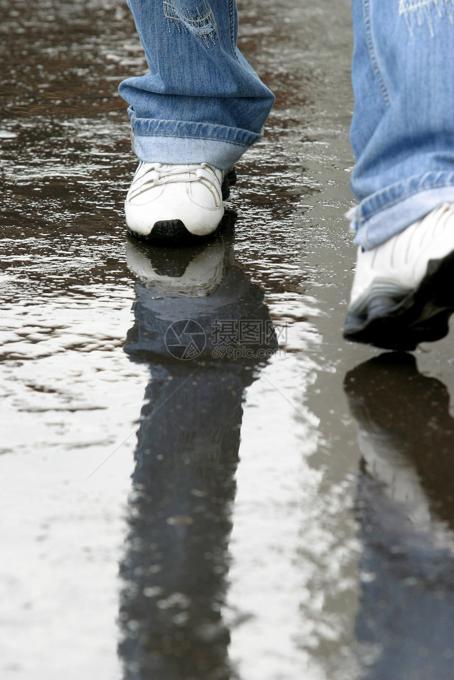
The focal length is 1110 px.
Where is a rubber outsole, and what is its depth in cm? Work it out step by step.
Position in the image: (178, 224)
Edge pixels: (146, 242), (236, 178)
Apparent size = √((236 − 146)² + (242 − 178)²) = 110 px
Actual size ≈ 11.6 cm
Depth = focal length × actual size ÷ apparent size = 1110 × 11.6 ÷ 110 = 117.1 cm
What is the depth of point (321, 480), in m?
0.844
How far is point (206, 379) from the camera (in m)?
0.942
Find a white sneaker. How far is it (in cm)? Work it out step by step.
Position in the image: (175, 201)
Edge pixels: (124, 209), (227, 191)
Apparent size = √((227 − 124)² + (209 − 191)²) = 105 px
Actual size ≈ 11.1 cm
Depth = focal length × actual size ÷ apparent size = 1110 × 11.1 ÷ 105 = 117.3 cm
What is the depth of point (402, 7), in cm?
95.0
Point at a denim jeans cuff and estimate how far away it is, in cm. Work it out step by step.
Position in the image: (188, 142)
Edge pixels: (133, 138), (256, 141)
Apparent size = √((256 − 133)² + (141 − 138)²) = 123 px
Actual size ≈ 13.8 cm
Depth = focal length × actual size ÷ apparent size = 1110 × 13.8 ÷ 123 = 124.5 cm
